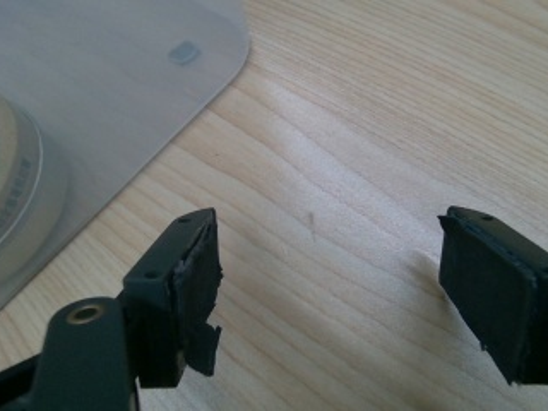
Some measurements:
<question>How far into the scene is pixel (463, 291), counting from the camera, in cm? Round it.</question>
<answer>Somewhere near 8 cm.</answer>
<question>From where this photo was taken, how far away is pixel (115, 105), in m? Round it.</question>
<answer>About 0.15 m from the camera.</answer>
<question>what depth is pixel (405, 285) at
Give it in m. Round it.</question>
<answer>It's about 0.11 m away.</answer>
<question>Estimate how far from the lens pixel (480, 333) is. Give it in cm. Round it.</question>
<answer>Close to 8 cm.</answer>
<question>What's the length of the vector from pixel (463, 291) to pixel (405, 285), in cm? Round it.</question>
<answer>I get 3 cm.</answer>
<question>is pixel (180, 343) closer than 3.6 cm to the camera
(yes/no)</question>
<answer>No</answer>
